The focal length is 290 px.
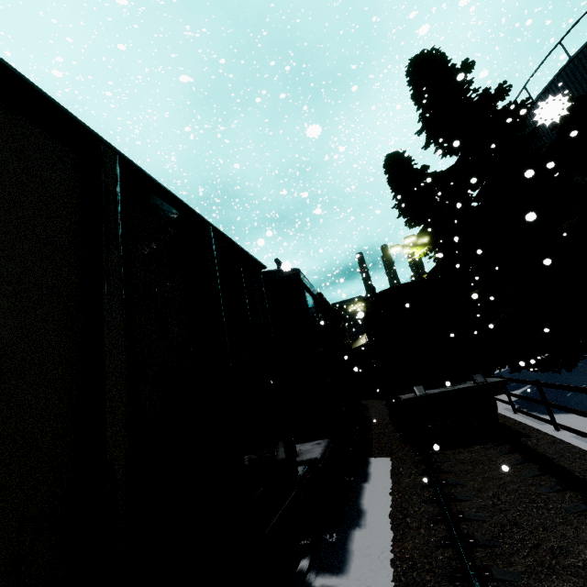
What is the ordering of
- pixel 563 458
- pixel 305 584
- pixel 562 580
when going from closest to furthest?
pixel 562 580 < pixel 305 584 < pixel 563 458

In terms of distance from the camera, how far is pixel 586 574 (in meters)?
3.18

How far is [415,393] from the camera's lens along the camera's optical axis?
8.71 m

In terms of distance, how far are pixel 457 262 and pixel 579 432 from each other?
1044cm

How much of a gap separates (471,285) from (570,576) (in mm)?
16876

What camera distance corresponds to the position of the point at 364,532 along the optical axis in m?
4.93

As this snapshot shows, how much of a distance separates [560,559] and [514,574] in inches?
25.2

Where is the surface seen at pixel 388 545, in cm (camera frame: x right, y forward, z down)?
(147, 454, 390)

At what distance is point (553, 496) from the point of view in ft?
15.6

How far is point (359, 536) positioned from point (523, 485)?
3.15 meters

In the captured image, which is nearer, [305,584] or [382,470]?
[305,584]

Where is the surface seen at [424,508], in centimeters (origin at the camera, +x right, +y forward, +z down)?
(233, 523, 383)

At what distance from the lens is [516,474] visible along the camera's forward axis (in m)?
5.77

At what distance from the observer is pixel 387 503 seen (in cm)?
587

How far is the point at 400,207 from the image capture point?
19922 mm

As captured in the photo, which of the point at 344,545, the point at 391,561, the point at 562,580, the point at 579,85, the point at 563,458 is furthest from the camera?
the point at 579,85

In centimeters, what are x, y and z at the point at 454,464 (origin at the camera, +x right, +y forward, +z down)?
(380, 693, 404)

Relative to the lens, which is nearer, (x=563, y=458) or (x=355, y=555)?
(x=355, y=555)

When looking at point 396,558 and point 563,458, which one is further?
point 563,458

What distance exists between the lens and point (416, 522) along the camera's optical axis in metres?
4.89

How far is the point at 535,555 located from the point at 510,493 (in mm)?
1749

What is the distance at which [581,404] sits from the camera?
9.31 m

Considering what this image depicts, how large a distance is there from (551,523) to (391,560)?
231 cm
